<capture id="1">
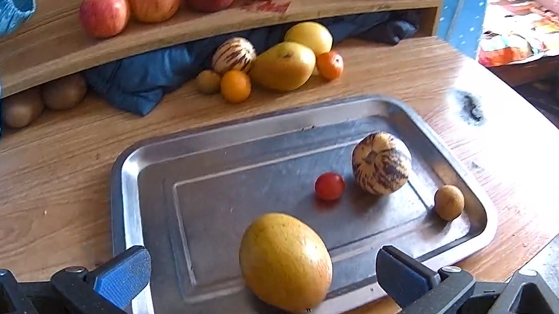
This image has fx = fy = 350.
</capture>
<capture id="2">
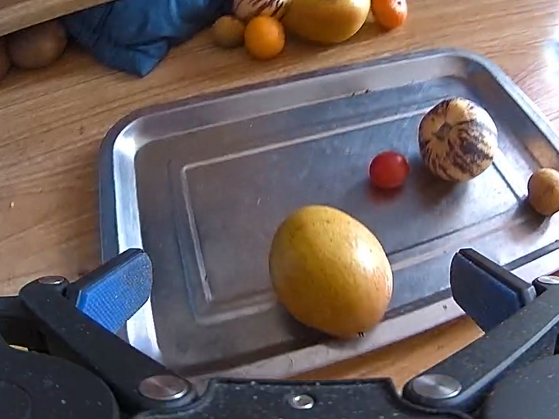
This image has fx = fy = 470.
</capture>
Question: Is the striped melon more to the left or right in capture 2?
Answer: right

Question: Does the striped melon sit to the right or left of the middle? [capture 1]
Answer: right

